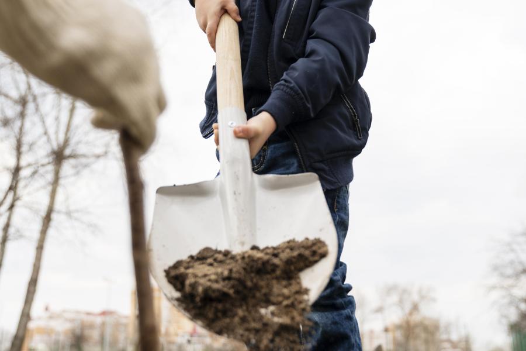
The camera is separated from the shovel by 1.19 m.
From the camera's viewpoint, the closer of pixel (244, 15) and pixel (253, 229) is pixel (253, 229).
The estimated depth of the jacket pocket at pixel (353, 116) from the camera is 1.29 m.
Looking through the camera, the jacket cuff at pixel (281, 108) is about 1.19 m away.
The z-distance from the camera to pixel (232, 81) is 1.26 m.
